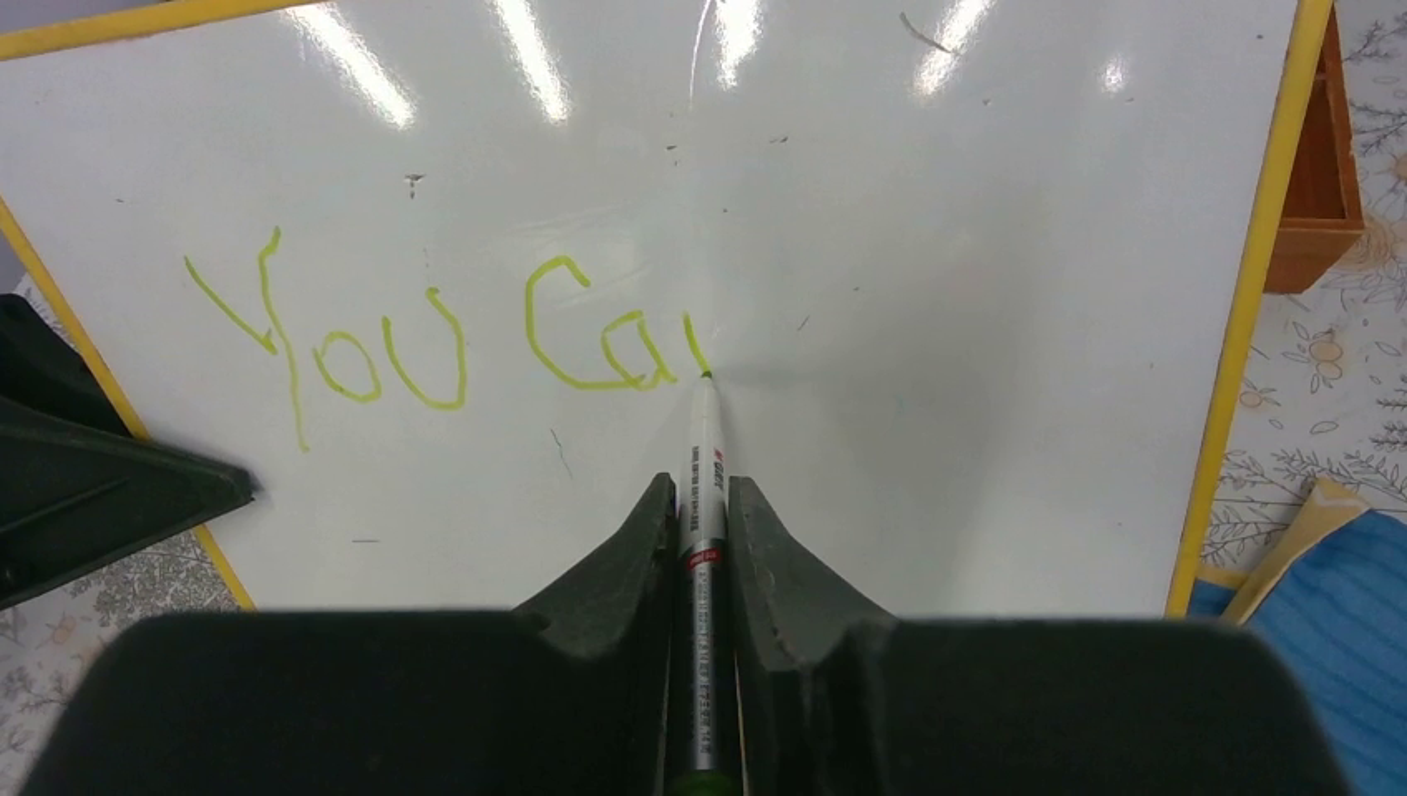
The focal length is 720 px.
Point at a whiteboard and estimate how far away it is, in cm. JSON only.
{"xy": [925, 191], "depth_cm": 17.4}
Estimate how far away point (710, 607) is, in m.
0.106
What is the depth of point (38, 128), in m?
0.199
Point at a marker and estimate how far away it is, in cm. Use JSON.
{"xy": [701, 725], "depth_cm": 8.9}
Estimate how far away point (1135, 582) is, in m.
0.221
